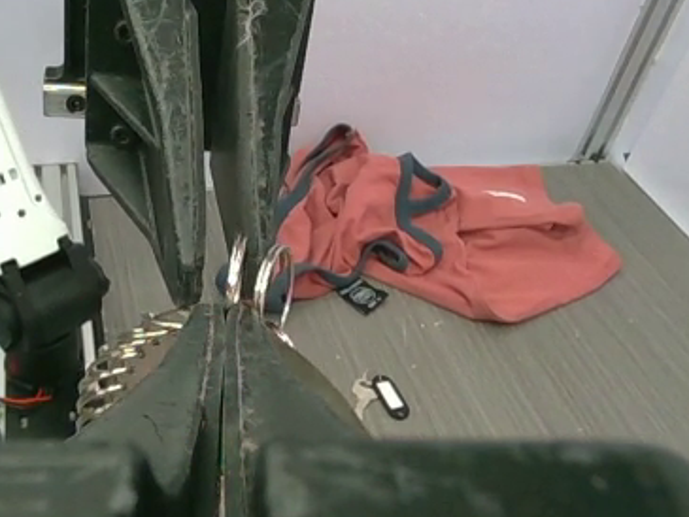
the point at (x=552, y=317) distance from the point at (x=189, y=234) (centimeters): 70.4
distance between the point at (x=555, y=108) and the point at (x=599, y=319) (centimeters): 34.2
camera-to-point at (x=4, y=274) distance (centimeters): 51.2
the point at (x=25, y=385) ↔ the point at (x=4, y=274) distance (centimeters): 13.4
depth order the point at (x=555, y=108) vs the point at (x=189, y=234) - farther: point at (x=555, y=108)
